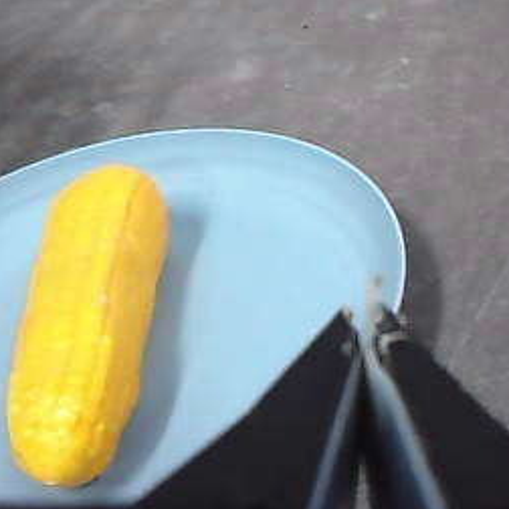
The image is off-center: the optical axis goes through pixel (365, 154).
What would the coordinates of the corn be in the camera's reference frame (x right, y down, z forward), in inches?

(-3.3, 1.9, 10.8)

